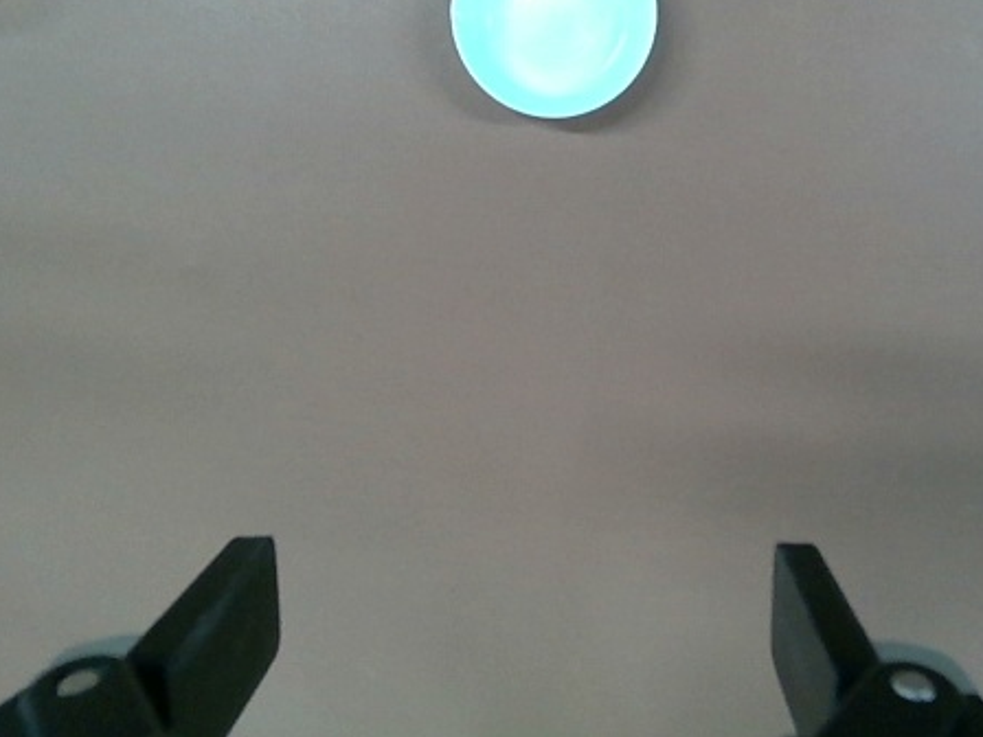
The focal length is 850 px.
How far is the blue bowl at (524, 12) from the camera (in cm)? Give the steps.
True size: about 12.2 cm
Opposite edges: (450, 12), (654, 12)
Size in the image = 654 - 450 = 204 px
Distance from the camera = focal length * true size / size in the image = 850 * 12.2 / 204 = 50.8 cm
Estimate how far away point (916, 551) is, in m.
0.59
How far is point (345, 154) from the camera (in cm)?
54.8
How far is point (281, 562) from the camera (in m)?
0.59
